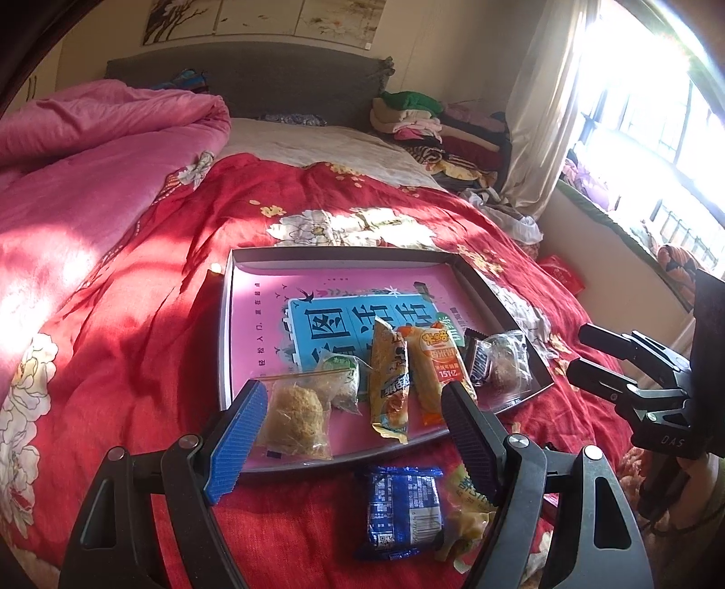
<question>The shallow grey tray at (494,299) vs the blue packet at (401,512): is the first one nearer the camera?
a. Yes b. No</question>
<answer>b</answer>
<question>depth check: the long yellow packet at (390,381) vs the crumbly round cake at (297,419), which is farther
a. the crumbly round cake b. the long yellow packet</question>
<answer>b</answer>
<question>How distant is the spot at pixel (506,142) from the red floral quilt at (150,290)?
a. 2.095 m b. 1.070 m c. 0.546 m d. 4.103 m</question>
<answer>a</answer>
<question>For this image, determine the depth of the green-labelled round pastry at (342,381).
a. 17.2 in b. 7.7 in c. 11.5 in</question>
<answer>b</answer>
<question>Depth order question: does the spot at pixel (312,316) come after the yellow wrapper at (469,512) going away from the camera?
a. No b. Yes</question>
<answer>b</answer>
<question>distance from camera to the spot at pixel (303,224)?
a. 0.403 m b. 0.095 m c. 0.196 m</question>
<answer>a</answer>
